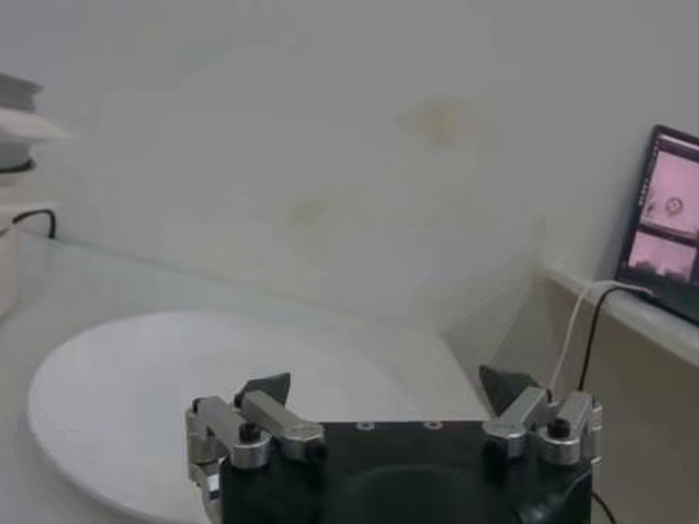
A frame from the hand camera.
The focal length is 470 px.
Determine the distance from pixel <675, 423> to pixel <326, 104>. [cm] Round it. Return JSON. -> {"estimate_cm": 82}
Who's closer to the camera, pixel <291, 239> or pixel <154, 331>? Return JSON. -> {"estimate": "pixel <154, 331>"}
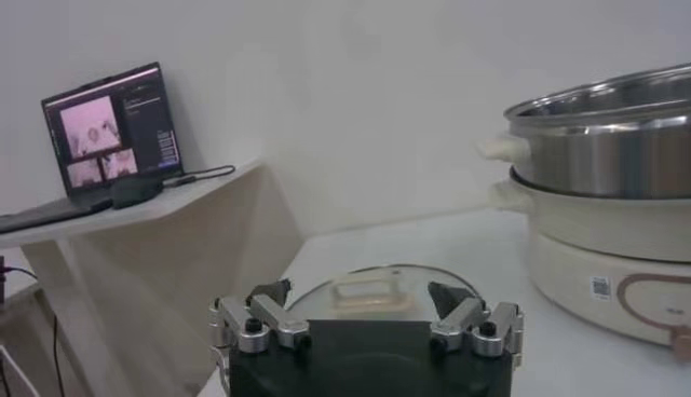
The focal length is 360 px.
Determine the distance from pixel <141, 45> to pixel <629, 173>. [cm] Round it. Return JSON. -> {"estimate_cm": 93}
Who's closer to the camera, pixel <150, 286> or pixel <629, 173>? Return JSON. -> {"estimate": "pixel <629, 173>"}
